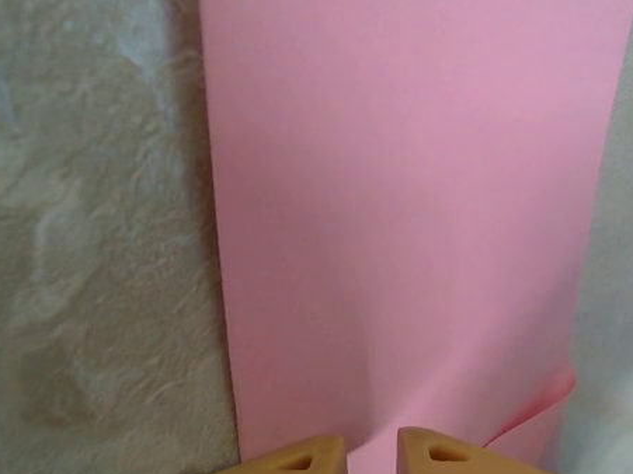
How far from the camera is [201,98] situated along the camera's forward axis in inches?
2.43

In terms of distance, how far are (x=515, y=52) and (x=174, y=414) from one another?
8.0cm

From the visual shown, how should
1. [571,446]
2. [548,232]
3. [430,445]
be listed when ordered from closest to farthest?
[430,445], [548,232], [571,446]

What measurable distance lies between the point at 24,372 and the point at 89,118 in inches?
1.05

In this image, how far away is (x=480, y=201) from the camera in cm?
9.9

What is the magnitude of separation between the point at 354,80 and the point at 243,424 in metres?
0.050

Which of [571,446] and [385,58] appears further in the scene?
[571,446]

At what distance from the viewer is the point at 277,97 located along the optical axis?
6.8 centimetres

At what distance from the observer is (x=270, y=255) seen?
7.3cm

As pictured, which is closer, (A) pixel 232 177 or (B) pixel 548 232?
(A) pixel 232 177

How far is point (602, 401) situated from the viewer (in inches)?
6.74

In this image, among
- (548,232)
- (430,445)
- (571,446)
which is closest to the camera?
(430,445)

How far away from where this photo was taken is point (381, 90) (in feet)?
0.254

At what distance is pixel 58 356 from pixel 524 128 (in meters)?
0.086

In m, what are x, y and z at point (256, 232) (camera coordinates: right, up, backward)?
(-0.008, 0.001, -0.071)

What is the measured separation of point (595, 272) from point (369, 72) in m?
0.098

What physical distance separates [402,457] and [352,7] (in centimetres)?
6.4

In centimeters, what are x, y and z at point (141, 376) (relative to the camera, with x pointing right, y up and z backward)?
(-2.1, -1.7, -6.6)

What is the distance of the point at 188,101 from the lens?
0.061 metres

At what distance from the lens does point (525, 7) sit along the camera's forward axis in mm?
92

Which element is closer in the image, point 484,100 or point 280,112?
point 280,112

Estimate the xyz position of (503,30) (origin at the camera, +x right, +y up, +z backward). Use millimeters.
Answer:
(31, 35, -90)

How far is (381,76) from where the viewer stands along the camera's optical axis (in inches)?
3.03
